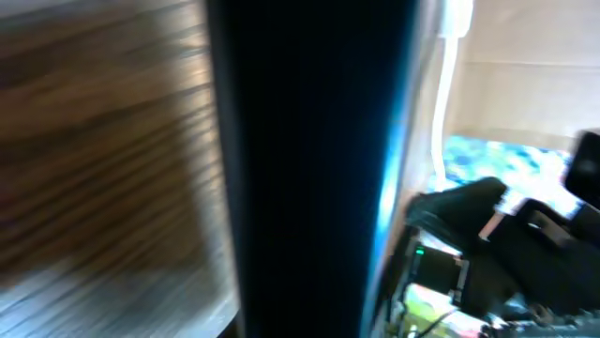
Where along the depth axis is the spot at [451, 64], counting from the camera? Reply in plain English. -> I'd say 21.9 inches.
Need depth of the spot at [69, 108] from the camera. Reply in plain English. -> About 2.9 inches.
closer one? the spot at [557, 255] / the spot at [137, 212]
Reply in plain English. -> The spot at [137, 212], I think.
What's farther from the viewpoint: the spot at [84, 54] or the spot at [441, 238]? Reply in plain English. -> That's the spot at [441, 238].
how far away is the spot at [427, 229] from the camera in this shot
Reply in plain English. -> It's 9.1 inches away.
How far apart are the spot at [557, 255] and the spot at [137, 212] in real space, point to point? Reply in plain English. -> Best guess: 9.8 inches.
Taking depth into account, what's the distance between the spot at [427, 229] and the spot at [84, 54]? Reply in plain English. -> Somewhere around 9.0 inches.
